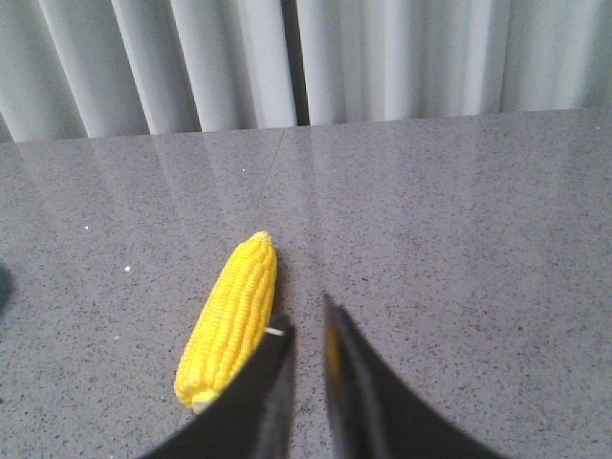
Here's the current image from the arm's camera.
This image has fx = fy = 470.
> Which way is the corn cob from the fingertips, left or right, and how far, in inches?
left by 2.1
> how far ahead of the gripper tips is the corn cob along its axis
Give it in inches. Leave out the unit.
7.1
